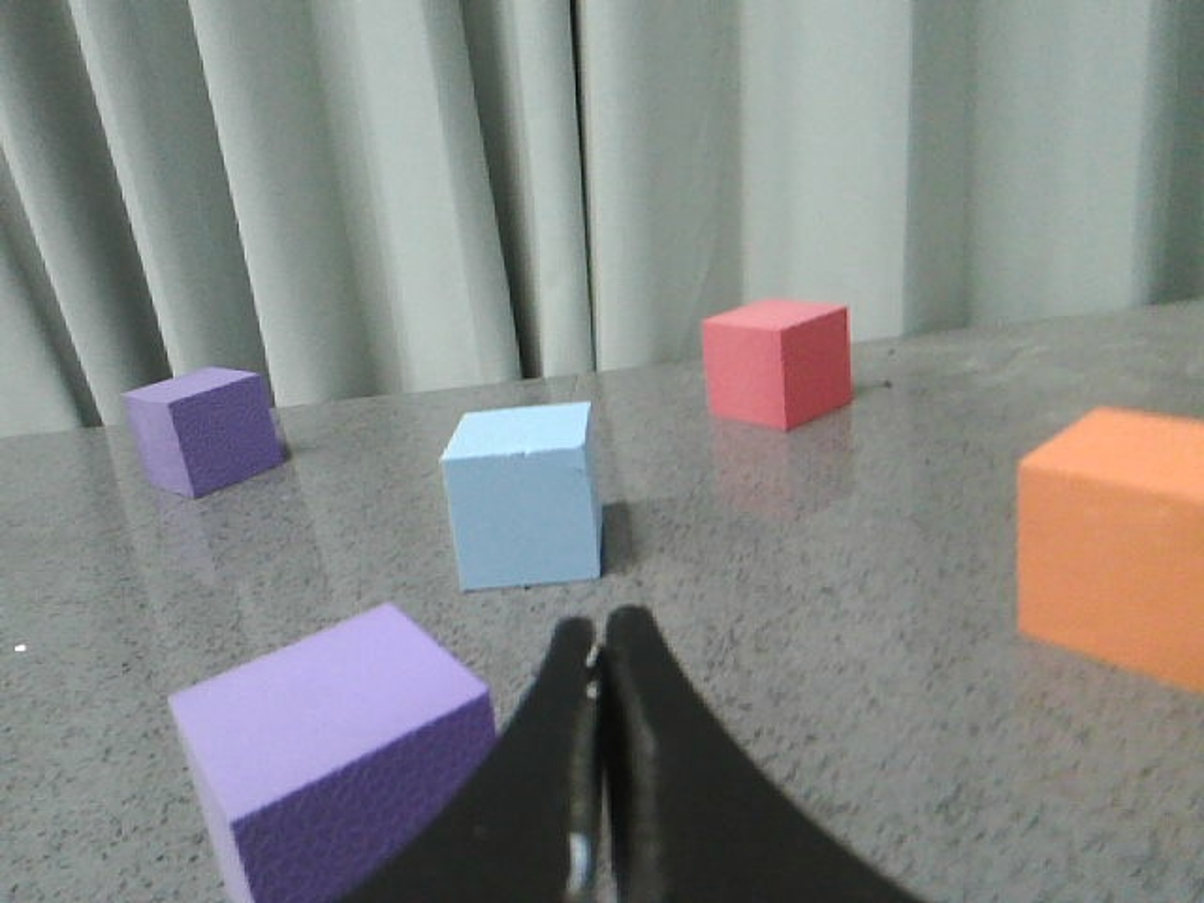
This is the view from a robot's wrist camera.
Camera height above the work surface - 18.5 cm
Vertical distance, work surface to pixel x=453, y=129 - 18.6 cm
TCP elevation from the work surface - 11.8 cm
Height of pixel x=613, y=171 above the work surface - 14.4 cm
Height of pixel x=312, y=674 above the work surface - 6.1 cm
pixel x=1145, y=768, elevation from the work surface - 0.0 cm
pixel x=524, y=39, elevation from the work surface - 23.7 cm
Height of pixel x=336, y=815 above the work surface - 4.9 cm
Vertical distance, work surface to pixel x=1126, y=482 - 6.3 cm
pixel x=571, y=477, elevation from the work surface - 4.7 cm
